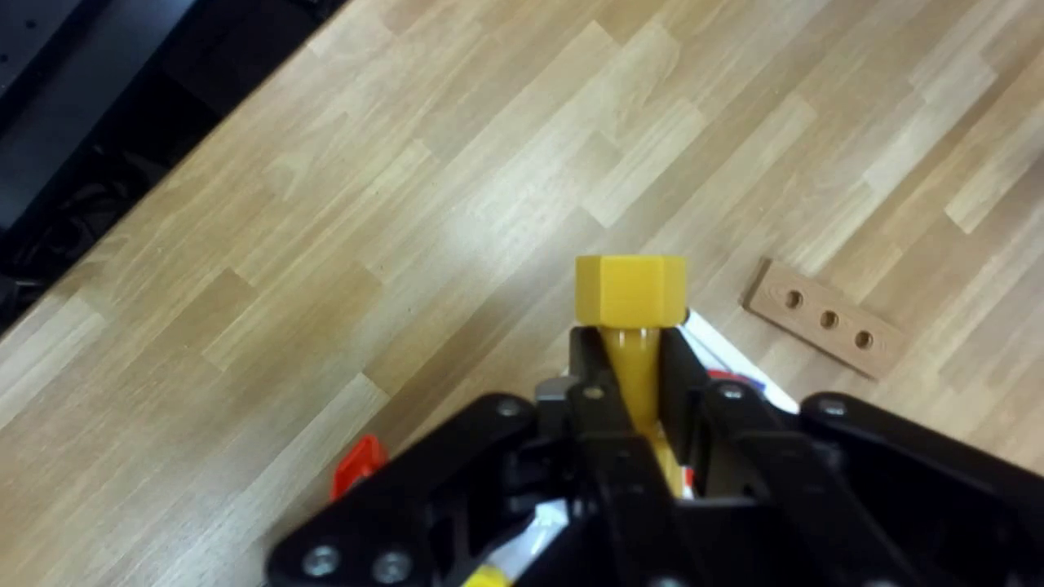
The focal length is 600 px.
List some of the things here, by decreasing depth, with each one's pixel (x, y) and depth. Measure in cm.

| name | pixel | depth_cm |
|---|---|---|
| wooden block with holes | [817, 314] | 43.5 |
| yellow plastic part | [630, 299] | 16.1 |

